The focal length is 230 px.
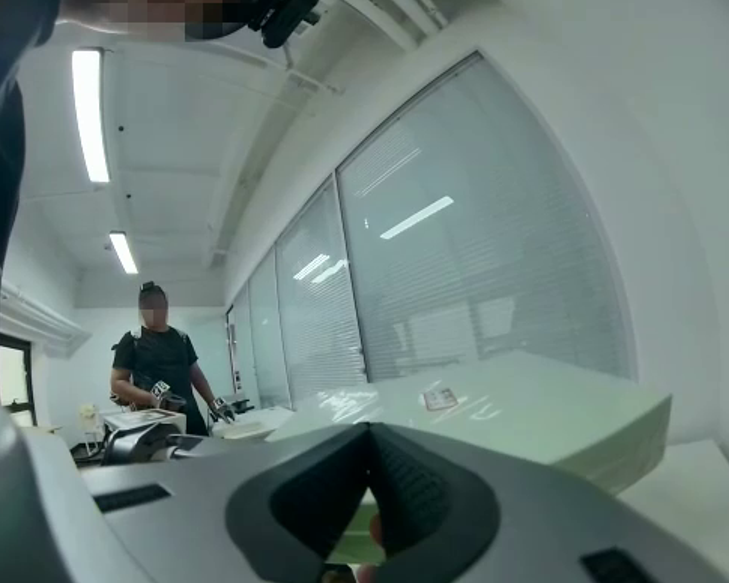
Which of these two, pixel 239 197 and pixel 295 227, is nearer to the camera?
pixel 295 227

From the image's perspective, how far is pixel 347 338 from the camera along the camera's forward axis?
4.068 feet

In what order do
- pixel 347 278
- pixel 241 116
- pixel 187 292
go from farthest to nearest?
pixel 187 292
pixel 241 116
pixel 347 278

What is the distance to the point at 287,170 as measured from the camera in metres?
1.976

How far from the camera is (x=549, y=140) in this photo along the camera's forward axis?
1.796ft

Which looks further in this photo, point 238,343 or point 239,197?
point 238,343

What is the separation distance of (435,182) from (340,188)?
2.229 ft

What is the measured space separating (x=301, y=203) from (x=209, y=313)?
321.8 centimetres

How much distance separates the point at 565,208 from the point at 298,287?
5.384ft

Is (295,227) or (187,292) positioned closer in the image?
(295,227)

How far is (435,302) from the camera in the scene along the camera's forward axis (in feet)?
2.822

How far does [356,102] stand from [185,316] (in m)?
4.166

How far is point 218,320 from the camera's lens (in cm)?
371.6

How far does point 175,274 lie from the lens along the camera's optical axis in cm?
360.1

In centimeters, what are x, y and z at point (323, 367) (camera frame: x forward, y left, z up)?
(141.6, 26.7, -49.2)

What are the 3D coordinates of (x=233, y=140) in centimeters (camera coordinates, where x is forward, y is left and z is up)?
(198.0, 135.6, 158.8)

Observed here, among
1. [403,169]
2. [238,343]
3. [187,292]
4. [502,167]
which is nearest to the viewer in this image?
[502,167]

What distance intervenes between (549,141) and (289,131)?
233.7 cm

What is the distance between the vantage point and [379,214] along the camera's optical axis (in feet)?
3.624

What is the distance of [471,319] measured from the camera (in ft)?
2.453

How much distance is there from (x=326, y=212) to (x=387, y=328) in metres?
0.887

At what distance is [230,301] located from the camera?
351.2 cm

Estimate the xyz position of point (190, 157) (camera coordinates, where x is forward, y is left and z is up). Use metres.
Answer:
(2.064, 1.986, 1.568)
